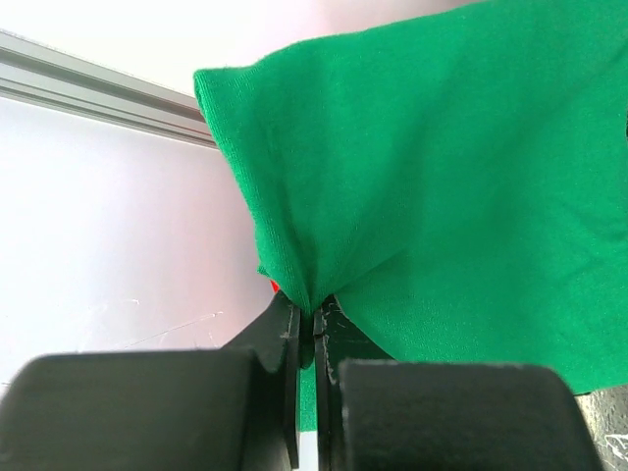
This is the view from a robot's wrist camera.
Is the surface at (276, 433) farther from the camera than the surface at (94, 95), or is it the other way around?
The surface at (94, 95).
Let me check the distance from the surface at (110, 179) to the surface at (288, 280).
23.8 cm.
Need depth of the surface at (36, 208) from the camera.
25.6 cm.
Now determine: the surface at (288, 280) or the surface at (26, 161), which is farther from the camera?
The surface at (26, 161).
Depth of the surface at (116, 144) from the viewer?
29.8 cm.
Distance between the surface at (94, 95) and the surface at (116, 144) please
3.8 cm.
